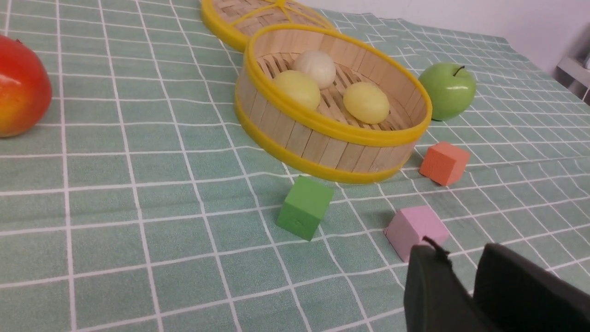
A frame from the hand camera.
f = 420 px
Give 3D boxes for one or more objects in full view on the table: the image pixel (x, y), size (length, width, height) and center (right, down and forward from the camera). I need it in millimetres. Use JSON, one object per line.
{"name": "green cube", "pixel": [306, 204], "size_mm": [33, 32, 35], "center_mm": [7, 38, 350]}

